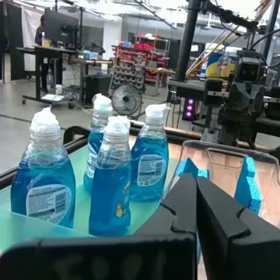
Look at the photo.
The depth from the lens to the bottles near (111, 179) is 31.6 cm.
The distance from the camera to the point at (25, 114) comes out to 279.9 cm.
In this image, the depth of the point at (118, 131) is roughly 30.7 cm.
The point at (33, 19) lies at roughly 391.3 cm from the camera.
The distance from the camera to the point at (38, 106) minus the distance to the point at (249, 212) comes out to 299.9 cm.
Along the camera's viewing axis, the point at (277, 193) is 38.7 cm out.
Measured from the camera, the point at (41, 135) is 29.4 cm away.
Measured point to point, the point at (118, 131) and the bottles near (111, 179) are 5.9 cm apart.
